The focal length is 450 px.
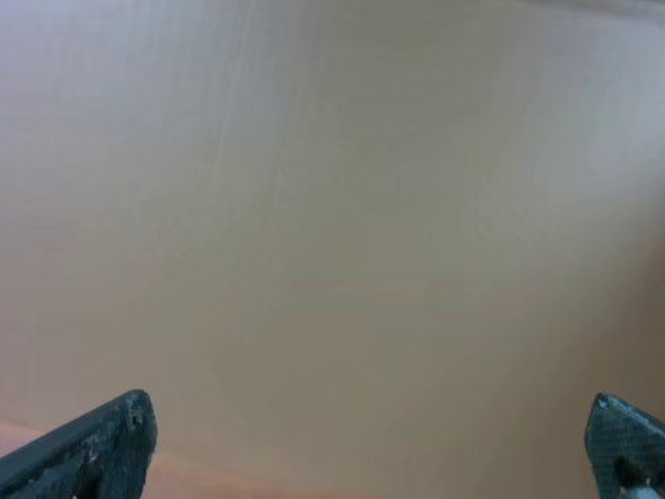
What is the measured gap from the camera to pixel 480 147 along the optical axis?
1.986 ft

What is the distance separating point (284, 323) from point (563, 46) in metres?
0.55

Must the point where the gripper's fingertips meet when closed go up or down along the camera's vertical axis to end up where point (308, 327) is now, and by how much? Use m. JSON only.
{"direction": "down", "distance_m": 0.077}

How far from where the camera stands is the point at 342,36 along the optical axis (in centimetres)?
63.0

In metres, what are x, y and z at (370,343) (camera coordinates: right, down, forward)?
(0.055, 0.132, 0.634)

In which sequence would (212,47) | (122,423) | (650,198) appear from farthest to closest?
(212,47), (650,198), (122,423)

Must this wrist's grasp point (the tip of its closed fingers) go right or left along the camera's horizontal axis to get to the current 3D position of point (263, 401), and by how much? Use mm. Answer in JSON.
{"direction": "left", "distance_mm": 105}

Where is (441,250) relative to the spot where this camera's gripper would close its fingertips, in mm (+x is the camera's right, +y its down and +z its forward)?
(144, -33, 522)

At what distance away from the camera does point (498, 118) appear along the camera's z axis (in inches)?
23.65

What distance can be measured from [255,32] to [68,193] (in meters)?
0.36

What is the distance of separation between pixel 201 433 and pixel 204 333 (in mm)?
147

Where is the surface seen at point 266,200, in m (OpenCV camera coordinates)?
(-0.092, -0.070, 0.652)

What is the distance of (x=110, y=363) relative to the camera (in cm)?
69.3

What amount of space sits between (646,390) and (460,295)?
0.28m

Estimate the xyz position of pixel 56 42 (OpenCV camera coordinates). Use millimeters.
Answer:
(-406, -306, 695)

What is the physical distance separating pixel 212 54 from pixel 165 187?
0.20 metres

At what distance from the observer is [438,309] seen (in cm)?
61.8

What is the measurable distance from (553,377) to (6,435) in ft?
2.56

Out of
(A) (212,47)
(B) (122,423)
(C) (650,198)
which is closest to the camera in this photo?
(B) (122,423)

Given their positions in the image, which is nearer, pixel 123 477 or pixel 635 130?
pixel 123 477

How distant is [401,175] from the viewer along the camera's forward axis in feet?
2.04

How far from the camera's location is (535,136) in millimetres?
593

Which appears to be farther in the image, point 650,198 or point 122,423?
point 650,198

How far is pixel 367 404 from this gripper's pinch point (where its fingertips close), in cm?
57.5

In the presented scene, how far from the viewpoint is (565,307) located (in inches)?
23.26

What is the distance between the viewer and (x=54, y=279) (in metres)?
0.70

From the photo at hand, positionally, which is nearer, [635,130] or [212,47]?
[635,130]
